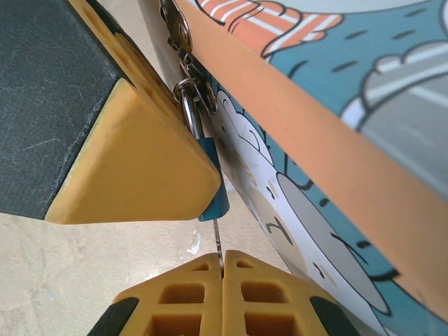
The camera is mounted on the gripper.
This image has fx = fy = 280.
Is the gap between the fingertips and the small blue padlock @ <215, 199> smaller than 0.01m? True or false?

False

